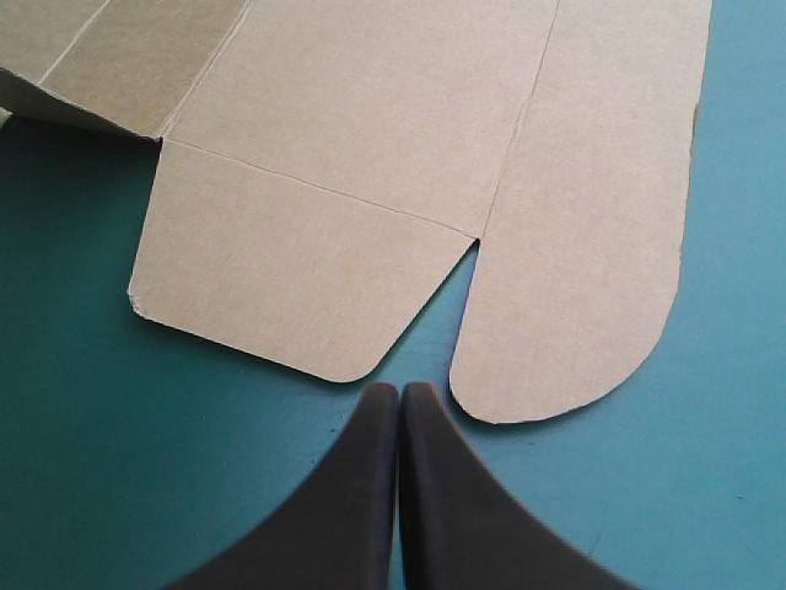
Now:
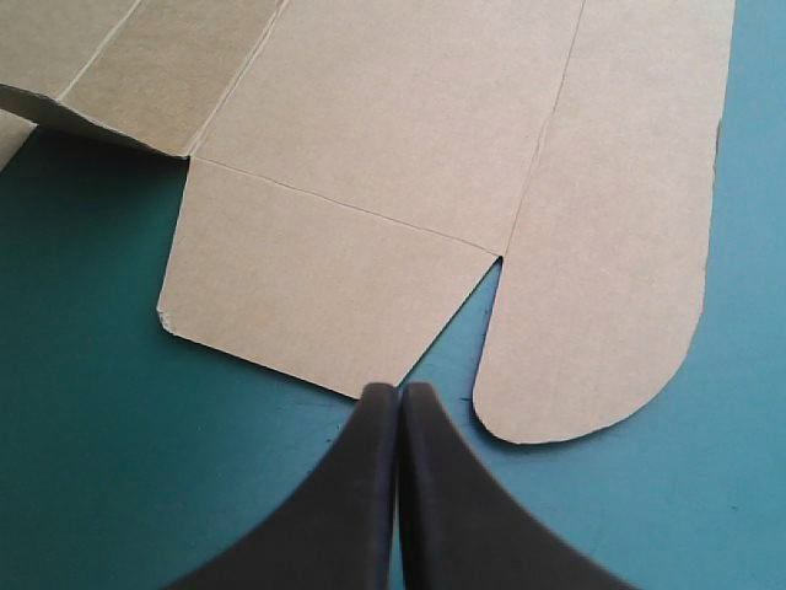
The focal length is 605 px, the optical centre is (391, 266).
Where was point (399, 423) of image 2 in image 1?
on the gripper
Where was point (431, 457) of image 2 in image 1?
on the gripper
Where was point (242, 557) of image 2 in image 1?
on the gripper
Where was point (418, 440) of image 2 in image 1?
on the gripper
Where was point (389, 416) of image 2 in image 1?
on the gripper
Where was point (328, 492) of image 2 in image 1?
on the gripper
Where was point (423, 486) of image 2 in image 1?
on the gripper
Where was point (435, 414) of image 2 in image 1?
on the gripper
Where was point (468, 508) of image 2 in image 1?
on the gripper
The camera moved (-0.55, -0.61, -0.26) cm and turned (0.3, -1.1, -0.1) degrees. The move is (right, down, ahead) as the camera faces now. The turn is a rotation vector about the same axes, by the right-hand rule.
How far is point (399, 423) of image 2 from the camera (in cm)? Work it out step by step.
Same point in image 1: it moves with the camera, so can't triangulate
Depth by eye ≈ 10.2 cm
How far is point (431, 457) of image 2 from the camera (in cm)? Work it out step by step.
Same point in image 1: it moves with the camera, so can't triangulate
Depth by eye ≈ 8.9 cm
